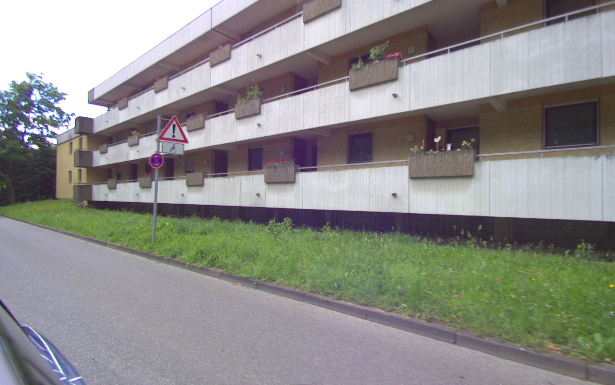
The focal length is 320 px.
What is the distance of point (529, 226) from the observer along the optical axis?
829 centimetres

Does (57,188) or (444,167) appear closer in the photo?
(444,167)

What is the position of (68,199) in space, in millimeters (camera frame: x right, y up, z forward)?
(-21958, -761, 29908)

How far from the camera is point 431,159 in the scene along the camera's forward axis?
26.9 ft

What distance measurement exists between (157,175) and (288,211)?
12504mm

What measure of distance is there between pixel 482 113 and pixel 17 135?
4658 cm

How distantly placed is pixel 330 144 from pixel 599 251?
813 centimetres

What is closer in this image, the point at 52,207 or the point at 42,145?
the point at 52,207

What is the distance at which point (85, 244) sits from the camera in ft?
33.6

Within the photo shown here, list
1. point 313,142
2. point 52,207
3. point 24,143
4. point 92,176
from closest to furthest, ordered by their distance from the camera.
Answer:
point 313,142 → point 52,207 → point 92,176 → point 24,143

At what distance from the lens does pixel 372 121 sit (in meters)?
11.0

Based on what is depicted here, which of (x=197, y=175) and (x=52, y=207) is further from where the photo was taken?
(x=52, y=207)

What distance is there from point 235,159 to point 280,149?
323 centimetres

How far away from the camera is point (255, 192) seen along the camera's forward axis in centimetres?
1278

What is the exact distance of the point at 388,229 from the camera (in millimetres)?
10705

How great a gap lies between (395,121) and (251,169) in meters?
7.53

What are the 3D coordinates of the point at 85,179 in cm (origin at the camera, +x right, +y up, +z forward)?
(-1894, 100, 2779)

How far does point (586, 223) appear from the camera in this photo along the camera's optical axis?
296 inches

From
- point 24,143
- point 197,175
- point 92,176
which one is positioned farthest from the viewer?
point 24,143

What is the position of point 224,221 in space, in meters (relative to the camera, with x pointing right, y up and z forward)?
(-3.43, -1.29, 13.99)

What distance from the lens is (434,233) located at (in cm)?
976

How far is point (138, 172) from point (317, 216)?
57.0 ft

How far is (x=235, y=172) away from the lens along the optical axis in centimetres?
1616
